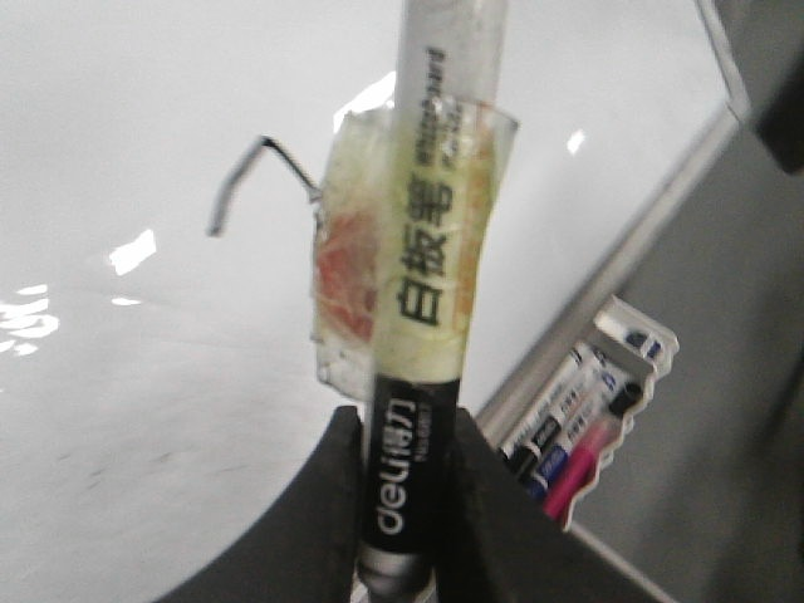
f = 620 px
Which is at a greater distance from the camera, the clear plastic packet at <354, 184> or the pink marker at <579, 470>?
The pink marker.
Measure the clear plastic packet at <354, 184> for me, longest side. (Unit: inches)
That's around 1.7 inches.
